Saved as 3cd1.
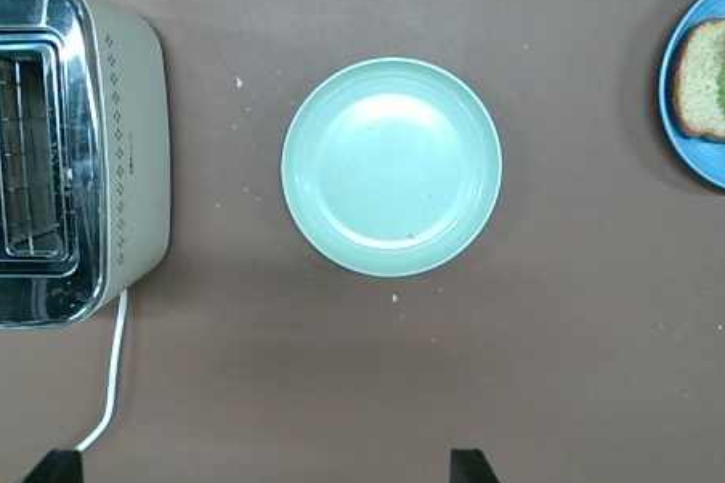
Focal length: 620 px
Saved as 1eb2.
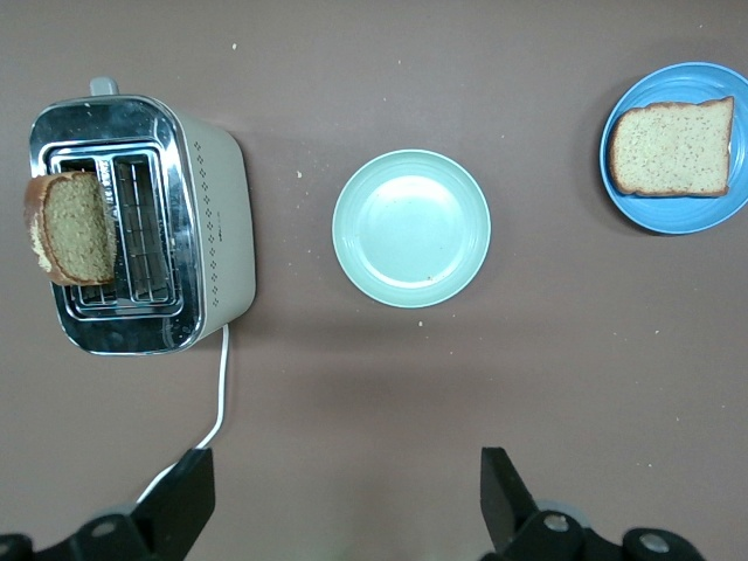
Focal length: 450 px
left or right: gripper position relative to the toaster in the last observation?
right
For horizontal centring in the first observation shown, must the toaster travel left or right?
right
